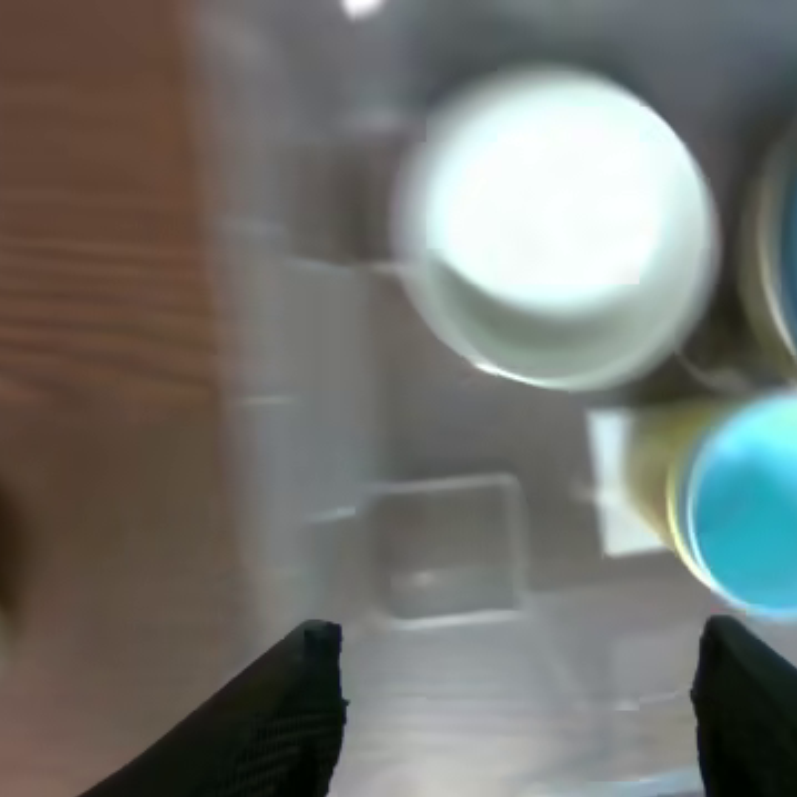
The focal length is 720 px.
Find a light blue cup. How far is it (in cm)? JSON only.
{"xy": [787, 485], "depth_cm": 29.5}
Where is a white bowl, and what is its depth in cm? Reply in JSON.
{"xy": [553, 203], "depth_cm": 32.2}
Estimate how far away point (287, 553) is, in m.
0.345
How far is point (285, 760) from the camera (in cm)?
8.0
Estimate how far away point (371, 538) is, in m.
0.349
